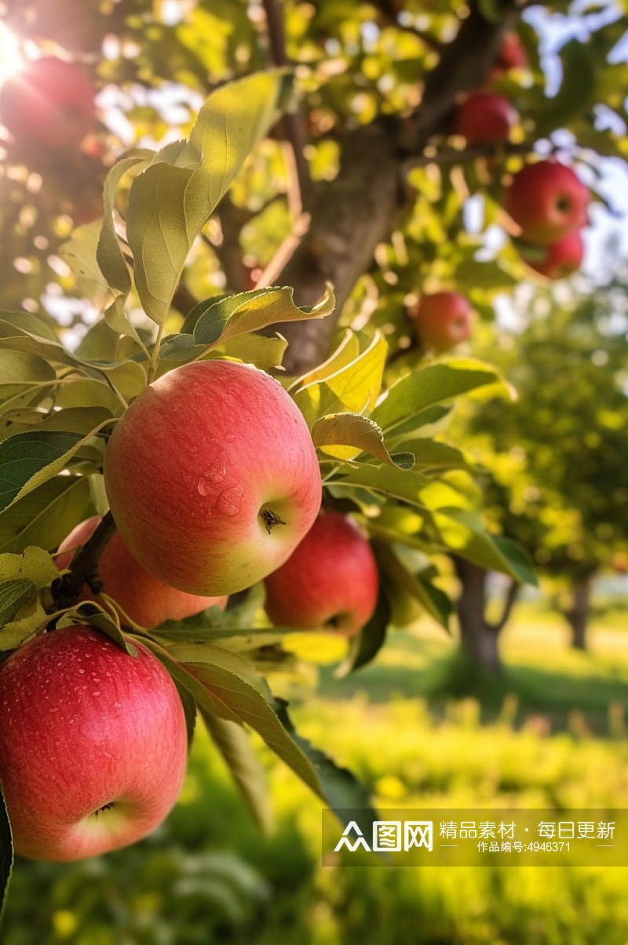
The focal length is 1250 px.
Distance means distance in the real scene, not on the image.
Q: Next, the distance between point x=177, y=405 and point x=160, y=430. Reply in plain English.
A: The real-world distance between point x=177, y=405 and point x=160, y=430 is approximately 1.0 centimetres.
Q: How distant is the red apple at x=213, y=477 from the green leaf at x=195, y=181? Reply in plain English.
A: The direct distance between the green leaf at x=195, y=181 and the red apple at x=213, y=477 works out to 9.8 centimetres.
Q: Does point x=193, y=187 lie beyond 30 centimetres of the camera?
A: Yes.
